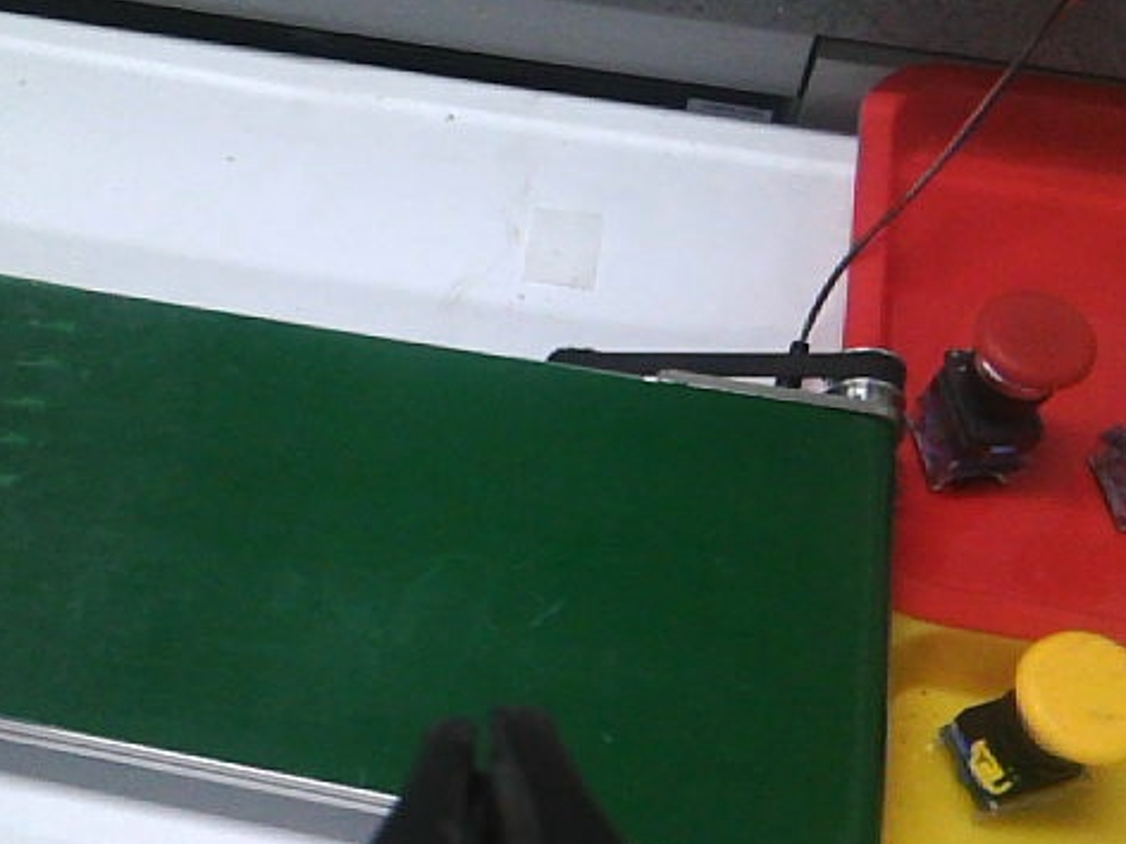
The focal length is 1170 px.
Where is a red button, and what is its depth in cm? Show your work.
Location: (1036, 342)
Opposite edges: (981, 365), (1083, 318)
Span in pixels = √((1083 − 981)² + (365 − 318)²) = 112 px
Real span ≈ 3.6 cm
Depth = focal length × real span ÷ span in pixels = 1170 × 3.6 ÷ 112 = 37.6 cm
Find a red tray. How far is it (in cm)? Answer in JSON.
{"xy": [1093, 194], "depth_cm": 49.8}
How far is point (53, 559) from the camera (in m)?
0.348
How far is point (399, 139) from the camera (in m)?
0.526
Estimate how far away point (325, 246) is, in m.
0.497
